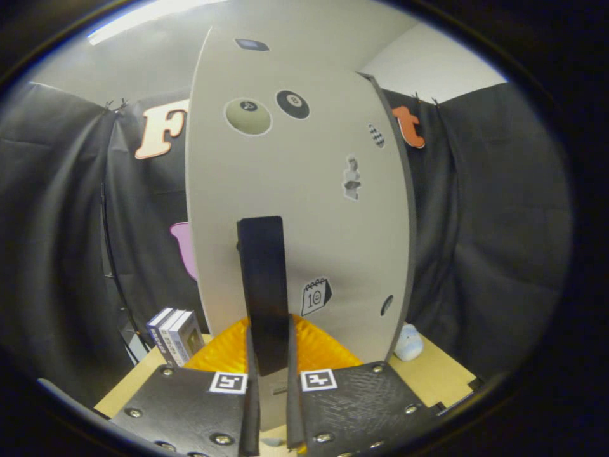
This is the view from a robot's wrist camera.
camera range to the black upright handle @ (261, 273): 13.2 cm
spatial distance the spot at (143, 187) to the spot at (121, 309): 63.1 cm
distance camera to the spot at (115, 240): 58.7 cm
the spot at (132, 150) rearward offset from the spot at (400, 193): 28.3 cm
the spot at (269, 322) range from camera: 13.3 cm
the spot at (121, 309) distance to camera: 57.7 cm
